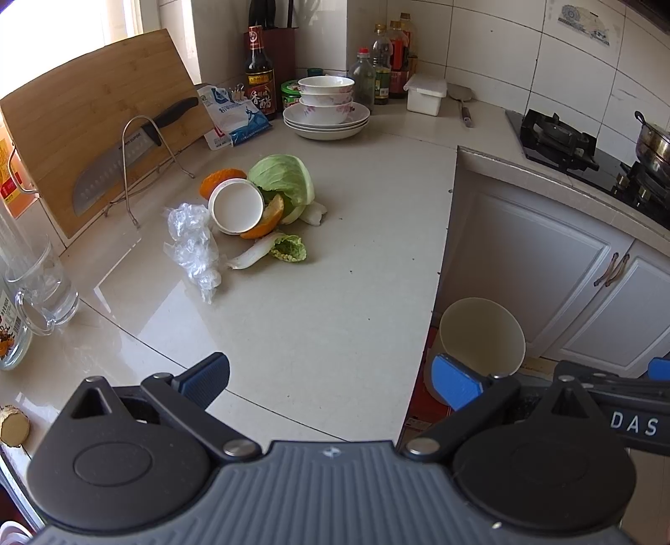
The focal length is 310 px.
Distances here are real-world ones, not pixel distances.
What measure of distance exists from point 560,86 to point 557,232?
0.612m

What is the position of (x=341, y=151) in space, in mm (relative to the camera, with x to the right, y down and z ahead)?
(18, -246, 554)

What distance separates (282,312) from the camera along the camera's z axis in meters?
0.315

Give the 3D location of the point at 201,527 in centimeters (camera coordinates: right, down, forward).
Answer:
(-2.1, 3.9, 3.5)

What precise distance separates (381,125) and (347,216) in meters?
0.370

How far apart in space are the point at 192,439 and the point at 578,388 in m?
0.106

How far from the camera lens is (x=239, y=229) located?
1.028ft

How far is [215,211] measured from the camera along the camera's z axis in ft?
0.981

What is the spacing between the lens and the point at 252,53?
0.550 metres

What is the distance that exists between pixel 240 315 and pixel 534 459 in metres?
0.297

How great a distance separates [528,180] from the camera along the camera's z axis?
1.918 feet

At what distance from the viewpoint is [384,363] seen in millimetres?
278

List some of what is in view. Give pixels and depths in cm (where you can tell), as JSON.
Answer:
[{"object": "tipped white paper cup", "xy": [237, 206], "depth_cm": 30.7}, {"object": "glass mug", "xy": [38, 285]}, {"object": "knife", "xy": [131, 157], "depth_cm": 38.3}, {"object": "cutting board", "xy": [84, 122]}, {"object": "leaf scrap", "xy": [277, 250], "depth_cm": 35.8}, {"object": "salt bag", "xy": [235, 118], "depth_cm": 56.3}]

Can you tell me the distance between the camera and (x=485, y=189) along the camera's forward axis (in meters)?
0.699

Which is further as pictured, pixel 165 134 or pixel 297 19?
pixel 297 19

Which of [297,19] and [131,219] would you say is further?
[297,19]

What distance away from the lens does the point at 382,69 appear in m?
0.696

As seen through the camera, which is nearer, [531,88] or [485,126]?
[485,126]
